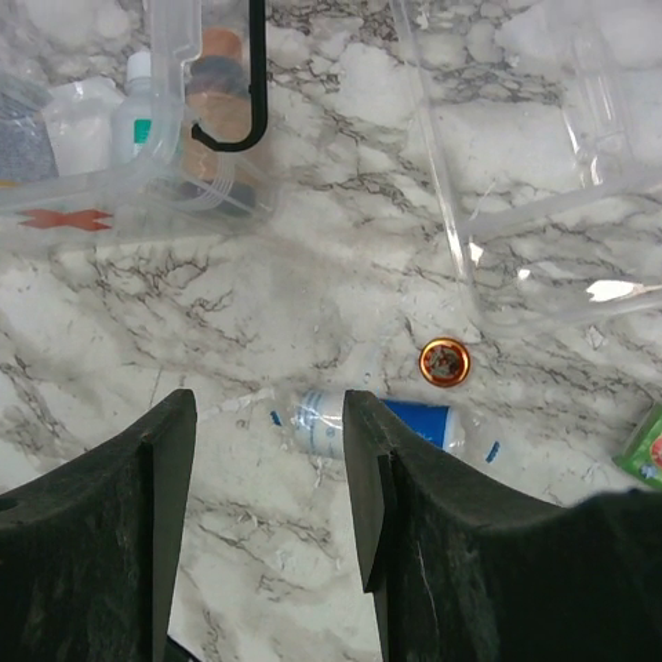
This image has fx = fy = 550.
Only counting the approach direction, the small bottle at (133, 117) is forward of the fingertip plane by 21.2 centimeters.
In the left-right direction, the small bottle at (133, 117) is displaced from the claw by 8.1 centimeters to the left.
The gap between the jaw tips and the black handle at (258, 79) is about 17.6 centimeters.
